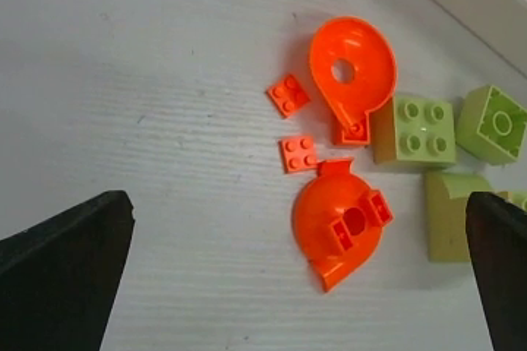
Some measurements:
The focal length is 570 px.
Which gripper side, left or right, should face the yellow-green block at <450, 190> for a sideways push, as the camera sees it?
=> Right.
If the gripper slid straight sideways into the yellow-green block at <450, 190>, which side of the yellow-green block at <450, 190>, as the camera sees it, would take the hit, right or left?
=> Left.
